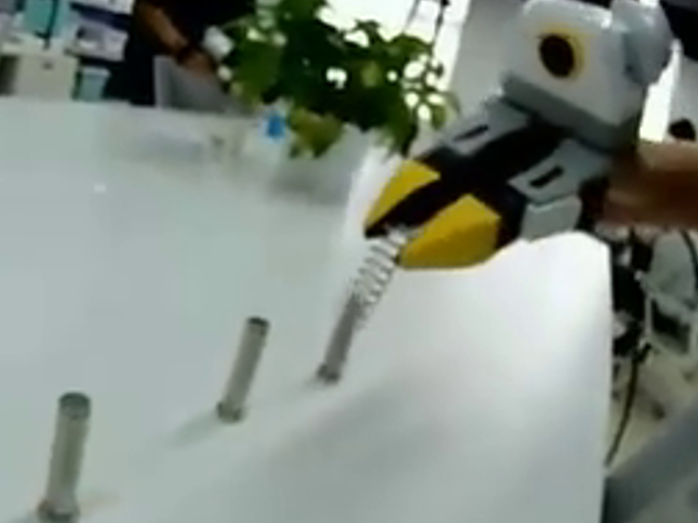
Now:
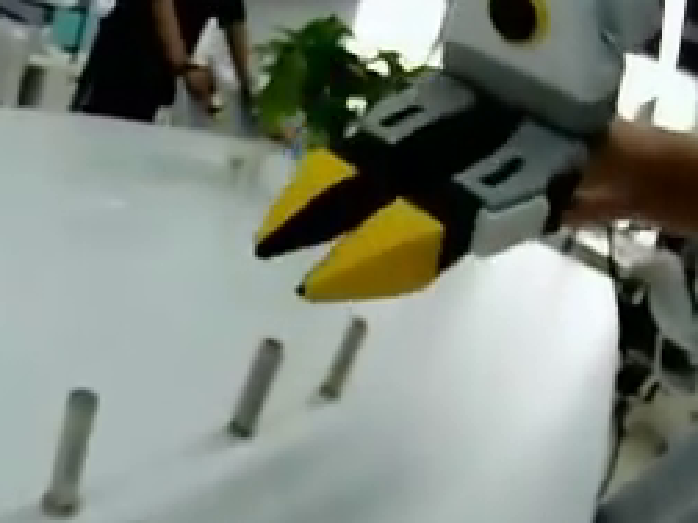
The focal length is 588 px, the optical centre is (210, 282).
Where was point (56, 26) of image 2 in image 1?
[28, 13]
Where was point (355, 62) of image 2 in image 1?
[334, 33]
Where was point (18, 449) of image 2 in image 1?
[10, 455]
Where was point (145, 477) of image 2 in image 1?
[143, 476]
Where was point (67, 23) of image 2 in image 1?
[40, 10]
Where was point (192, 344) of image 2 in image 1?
[183, 332]
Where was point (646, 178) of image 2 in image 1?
moved
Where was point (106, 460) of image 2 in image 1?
[102, 461]
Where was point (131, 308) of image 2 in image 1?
[118, 298]
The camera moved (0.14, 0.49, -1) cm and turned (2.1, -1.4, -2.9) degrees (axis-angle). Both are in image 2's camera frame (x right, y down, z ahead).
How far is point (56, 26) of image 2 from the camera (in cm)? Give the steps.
Match in image 1: (28, 13)
Lens distortion: too large to triangulate
Depth by eye ≈ 380.8 cm
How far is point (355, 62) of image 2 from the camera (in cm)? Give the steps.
Match in image 1: (334, 33)
Lens distortion: too large to triangulate
Depth by eye ≈ 87.4 cm
